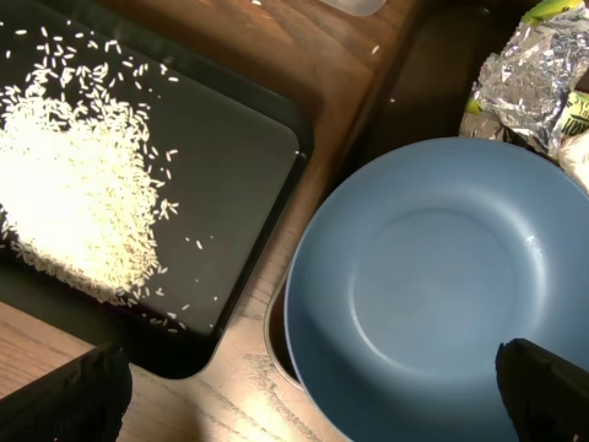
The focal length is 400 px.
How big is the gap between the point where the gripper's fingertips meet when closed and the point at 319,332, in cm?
17.3

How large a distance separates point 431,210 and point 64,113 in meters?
0.259

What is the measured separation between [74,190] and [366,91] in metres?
0.212

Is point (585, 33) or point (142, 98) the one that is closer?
point (585, 33)

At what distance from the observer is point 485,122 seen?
0.247 m

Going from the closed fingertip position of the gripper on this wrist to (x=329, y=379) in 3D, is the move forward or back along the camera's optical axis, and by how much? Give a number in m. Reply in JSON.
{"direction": "forward", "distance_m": 0.159}

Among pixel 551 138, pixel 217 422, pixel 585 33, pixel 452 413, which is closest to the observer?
pixel 585 33

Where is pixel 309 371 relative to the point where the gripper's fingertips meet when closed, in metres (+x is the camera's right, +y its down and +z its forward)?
(0.006, 0.057, 0.147)

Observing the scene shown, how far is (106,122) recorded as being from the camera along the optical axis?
27.6 cm

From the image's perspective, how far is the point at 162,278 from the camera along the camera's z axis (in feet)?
0.927

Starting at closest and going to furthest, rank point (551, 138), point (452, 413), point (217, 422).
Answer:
1. point (551, 138)
2. point (452, 413)
3. point (217, 422)

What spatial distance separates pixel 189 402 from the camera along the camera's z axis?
0.292 meters

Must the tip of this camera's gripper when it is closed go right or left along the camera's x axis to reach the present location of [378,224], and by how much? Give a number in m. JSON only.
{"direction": "right", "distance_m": 0.054}

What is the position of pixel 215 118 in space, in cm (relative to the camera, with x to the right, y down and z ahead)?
(-5.3, -7.0, 27.3)

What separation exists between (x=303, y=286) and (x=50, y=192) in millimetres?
188

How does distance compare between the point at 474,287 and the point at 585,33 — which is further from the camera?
the point at 474,287

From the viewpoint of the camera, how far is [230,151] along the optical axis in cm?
27.4

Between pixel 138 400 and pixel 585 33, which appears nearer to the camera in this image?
pixel 585 33

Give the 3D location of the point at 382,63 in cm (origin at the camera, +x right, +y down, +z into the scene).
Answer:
(6.0, -10.7, 26.8)

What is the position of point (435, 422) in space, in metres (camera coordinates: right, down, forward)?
(0.096, 0.137, 0.265)

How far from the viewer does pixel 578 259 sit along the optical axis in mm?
240

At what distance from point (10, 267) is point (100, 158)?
0.099m

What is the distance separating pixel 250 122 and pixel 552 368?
234 millimetres

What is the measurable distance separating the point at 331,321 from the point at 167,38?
22.2 centimetres

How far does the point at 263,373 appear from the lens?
28.8cm

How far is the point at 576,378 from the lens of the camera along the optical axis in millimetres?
69

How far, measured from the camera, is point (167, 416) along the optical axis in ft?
0.965
